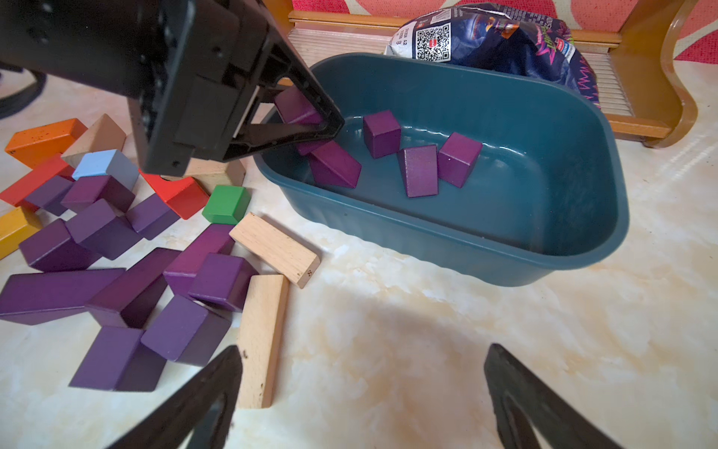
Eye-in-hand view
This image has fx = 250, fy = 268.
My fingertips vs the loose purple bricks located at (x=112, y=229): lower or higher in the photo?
lower
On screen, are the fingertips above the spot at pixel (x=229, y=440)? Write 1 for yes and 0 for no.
1
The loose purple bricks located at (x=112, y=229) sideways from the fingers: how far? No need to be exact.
left by 0.20 m
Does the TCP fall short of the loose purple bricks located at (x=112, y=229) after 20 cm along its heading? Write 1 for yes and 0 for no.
0
